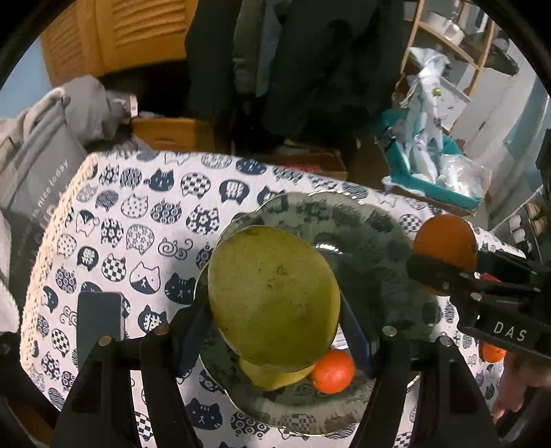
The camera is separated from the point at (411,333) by 19 cm.
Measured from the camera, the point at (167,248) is 23 cm away.
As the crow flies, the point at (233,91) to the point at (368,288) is 44 cm.
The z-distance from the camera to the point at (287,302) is 8 cm.
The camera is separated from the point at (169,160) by 26 cm.
